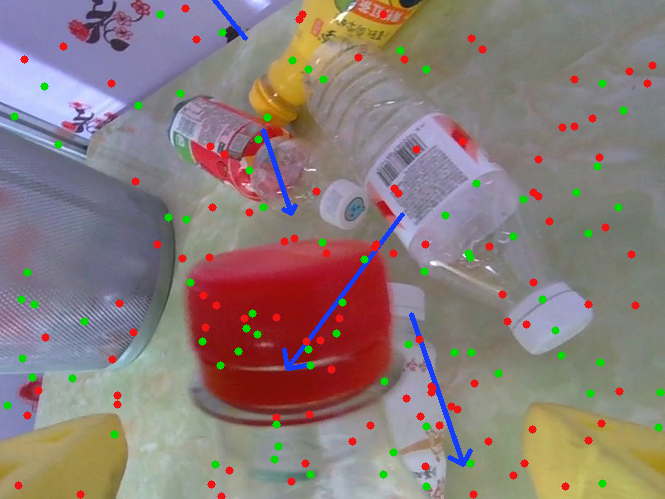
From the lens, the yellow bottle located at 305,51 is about 12.3 inches away.
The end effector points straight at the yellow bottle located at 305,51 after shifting 0.3 inches to the left and 3.2 inches up.
